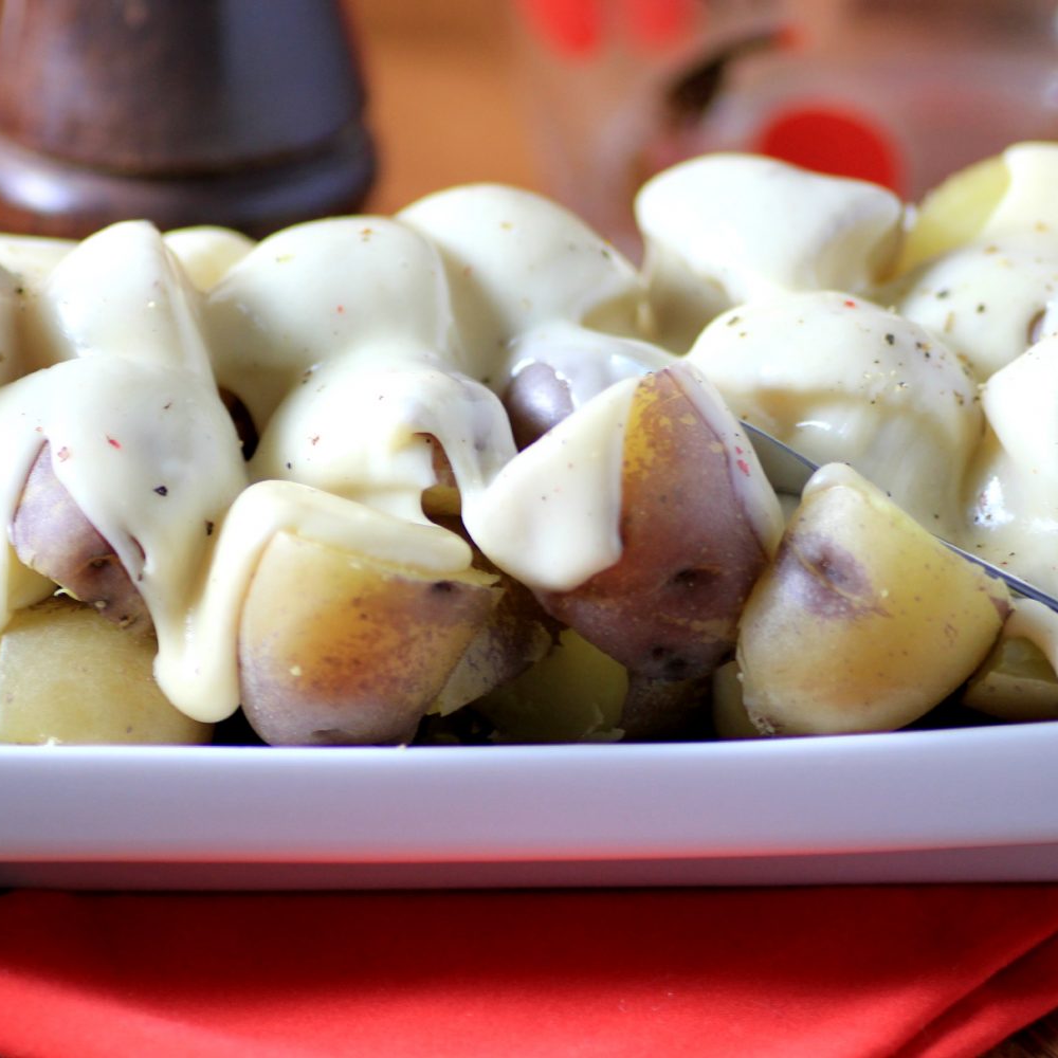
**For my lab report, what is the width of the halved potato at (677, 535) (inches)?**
1.7

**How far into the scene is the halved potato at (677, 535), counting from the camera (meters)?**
0.414

